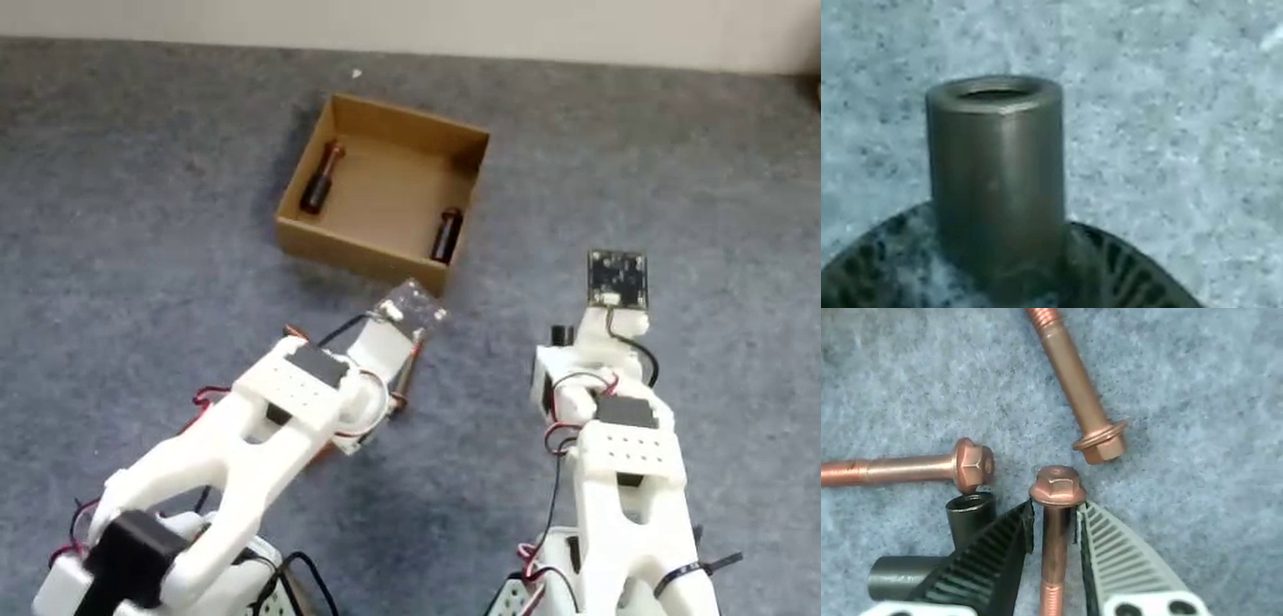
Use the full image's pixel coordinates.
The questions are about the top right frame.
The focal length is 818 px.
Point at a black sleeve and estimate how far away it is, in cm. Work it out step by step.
Location: (994, 177)
Endpoints: (932, 192), (1064, 186)
Apparent size = √((1064 - 932)² + (192 - 186)²) = 132 px
Actual size ≈ 1.7 cm
Distance from the camera = focal length · actual size / apparent size = 818 · 1.7 / 132 = 10.5 cm
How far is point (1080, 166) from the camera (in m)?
0.156
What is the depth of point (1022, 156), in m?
0.101
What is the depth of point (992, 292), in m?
0.106
